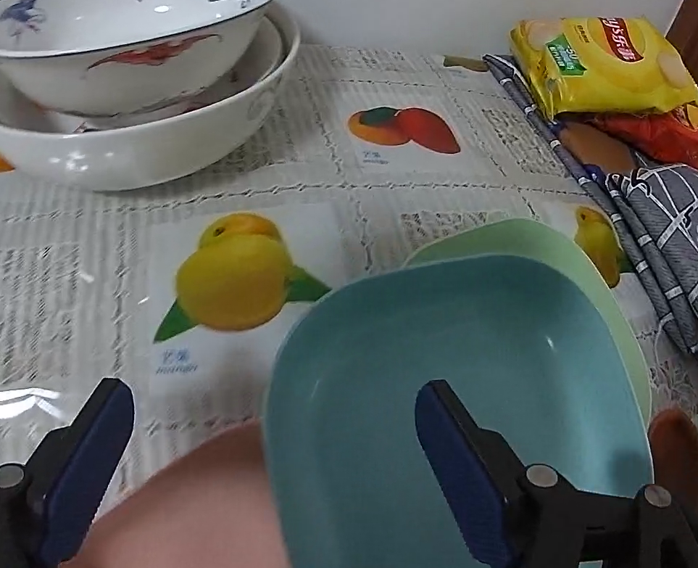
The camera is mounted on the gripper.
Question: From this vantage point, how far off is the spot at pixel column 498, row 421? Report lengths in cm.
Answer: 15.9 centimetres.

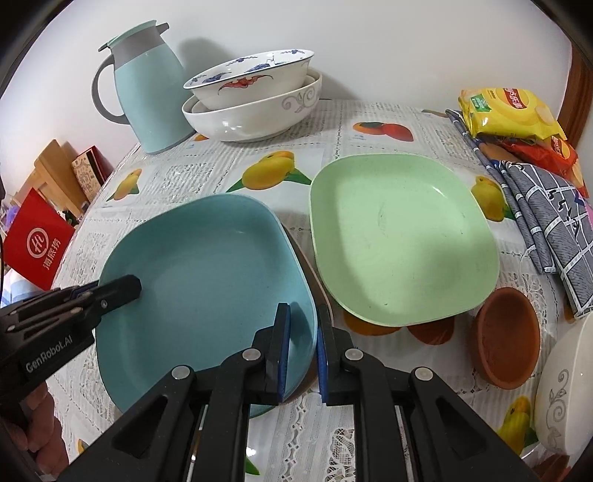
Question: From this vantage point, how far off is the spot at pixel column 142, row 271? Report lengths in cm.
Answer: 15.0 centimetres.

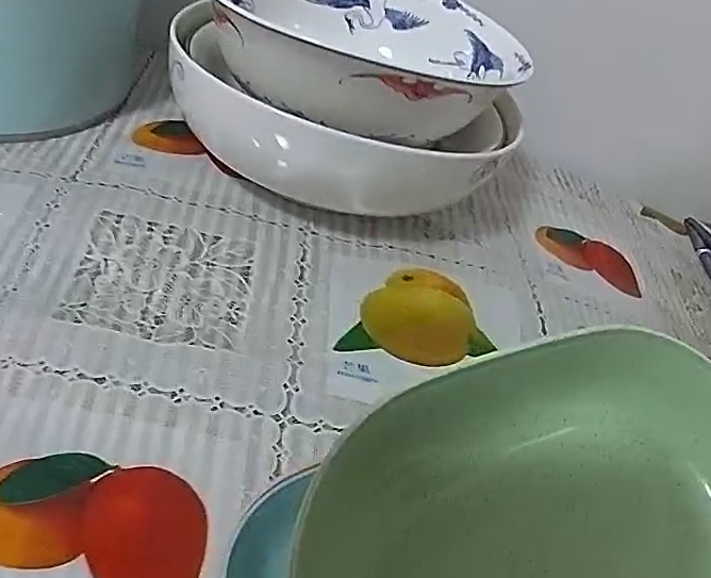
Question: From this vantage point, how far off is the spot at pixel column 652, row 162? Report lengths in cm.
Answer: 51.5 centimetres.

